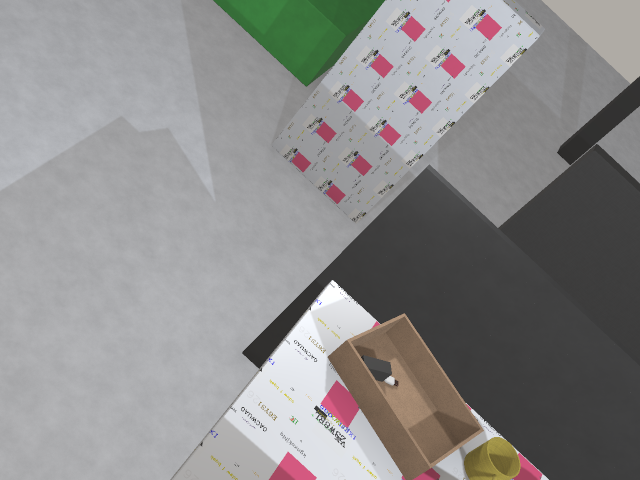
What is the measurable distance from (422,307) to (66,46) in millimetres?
1607

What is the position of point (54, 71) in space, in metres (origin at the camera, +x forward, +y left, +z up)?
(2.906, 0.890, 0.565)

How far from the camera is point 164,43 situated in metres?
3.310

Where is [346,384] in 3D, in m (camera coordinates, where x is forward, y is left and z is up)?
(1.792, -0.055, -0.299)

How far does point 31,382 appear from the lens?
7.305ft

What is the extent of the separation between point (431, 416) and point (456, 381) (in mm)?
481

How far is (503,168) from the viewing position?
13.693 feet

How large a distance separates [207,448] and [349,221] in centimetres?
185.3

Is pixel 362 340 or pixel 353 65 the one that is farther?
pixel 353 65

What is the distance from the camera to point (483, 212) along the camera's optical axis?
3854 millimetres

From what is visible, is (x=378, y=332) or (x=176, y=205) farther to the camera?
(x=176, y=205)

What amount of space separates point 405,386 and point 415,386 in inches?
1.15

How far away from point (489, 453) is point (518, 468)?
3.19 inches

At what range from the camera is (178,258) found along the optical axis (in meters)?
2.734

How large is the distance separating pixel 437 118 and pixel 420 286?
0.899m

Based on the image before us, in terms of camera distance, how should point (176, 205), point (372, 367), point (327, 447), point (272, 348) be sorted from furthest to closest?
1. point (176, 205)
2. point (272, 348)
3. point (372, 367)
4. point (327, 447)

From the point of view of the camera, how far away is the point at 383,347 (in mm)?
1917

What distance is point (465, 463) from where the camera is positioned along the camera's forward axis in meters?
1.848

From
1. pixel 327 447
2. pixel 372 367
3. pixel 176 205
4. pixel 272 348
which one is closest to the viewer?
pixel 327 447

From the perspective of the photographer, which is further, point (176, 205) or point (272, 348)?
point (176, 205)

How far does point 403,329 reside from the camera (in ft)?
6.274

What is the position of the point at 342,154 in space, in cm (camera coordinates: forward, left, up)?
(318.5, -8.3, 31.4)

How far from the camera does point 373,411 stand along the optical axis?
175.7cm
